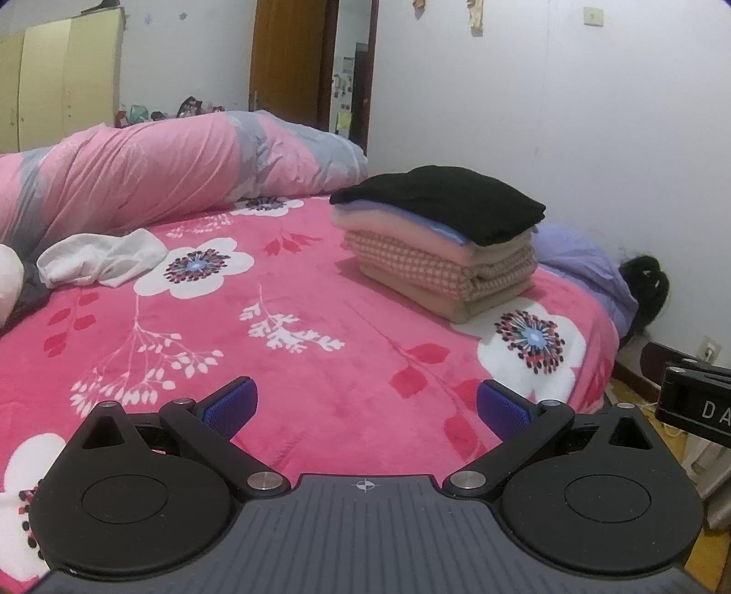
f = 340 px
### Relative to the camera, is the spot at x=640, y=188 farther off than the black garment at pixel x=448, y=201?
Yep.

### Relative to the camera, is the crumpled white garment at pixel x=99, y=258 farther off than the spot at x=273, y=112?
Nope.

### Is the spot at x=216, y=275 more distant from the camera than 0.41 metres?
Yep.

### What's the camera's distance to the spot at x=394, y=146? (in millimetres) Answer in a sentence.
Looking through the camera, the spot at x=394, y=146 is about 1943 millimetres away.

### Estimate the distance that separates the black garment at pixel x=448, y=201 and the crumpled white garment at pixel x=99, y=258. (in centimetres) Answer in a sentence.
The real-world distance between the black garment at pixel x=448, y=201 and the crumpled white garment at pixel x=99, y=258 is approximately 64.7 centimetres.

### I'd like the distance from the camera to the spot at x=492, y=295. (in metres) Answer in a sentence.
The spot at x=492, y=295 is at a depth of 0.528 metres.

